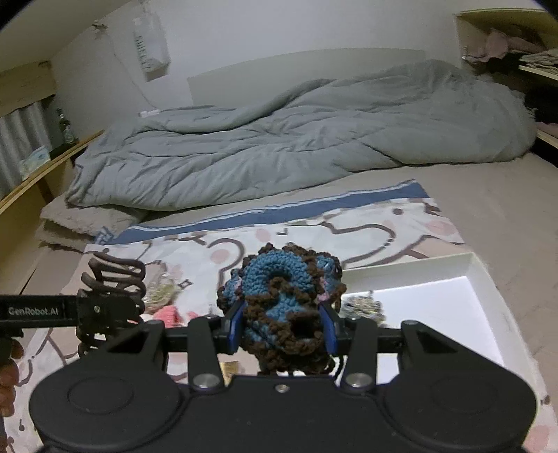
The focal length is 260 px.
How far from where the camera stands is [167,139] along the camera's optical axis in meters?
0.86

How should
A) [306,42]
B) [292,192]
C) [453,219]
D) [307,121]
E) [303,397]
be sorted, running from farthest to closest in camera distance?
[306,42]
[307,121]
[292,192]
[453,219]
[303,397]

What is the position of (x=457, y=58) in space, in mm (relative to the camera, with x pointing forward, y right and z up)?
(876, 906, 963)

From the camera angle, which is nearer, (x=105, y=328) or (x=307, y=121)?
(x=105, y=328)

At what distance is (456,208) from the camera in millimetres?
517

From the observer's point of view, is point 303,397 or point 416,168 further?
point 416,168

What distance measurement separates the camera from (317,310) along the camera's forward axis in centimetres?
12.0

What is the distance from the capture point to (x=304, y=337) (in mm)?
120

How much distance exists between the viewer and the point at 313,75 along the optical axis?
100.6 centimetres

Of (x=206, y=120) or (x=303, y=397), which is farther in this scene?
(x=206, y=120)

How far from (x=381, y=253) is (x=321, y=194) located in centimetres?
28.9

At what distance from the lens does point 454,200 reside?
0.54m

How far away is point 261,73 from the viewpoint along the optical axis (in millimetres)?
1002

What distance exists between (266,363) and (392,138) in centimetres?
75.5

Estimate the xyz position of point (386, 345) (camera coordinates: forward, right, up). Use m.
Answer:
(0.084, 0.037, -0.038)

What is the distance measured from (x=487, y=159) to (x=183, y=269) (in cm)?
95.8

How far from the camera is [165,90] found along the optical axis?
102.6 cm

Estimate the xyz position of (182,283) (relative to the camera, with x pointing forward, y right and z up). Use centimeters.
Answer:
(49.4, -20.9, -8.6)

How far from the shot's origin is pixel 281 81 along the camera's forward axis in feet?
3.37

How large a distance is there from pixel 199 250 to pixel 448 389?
0.56 m

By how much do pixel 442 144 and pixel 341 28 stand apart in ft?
2.42

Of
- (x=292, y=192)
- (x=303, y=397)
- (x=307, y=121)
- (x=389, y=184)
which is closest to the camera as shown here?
(x=303, y=397)

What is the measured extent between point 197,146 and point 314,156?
1.376 feet
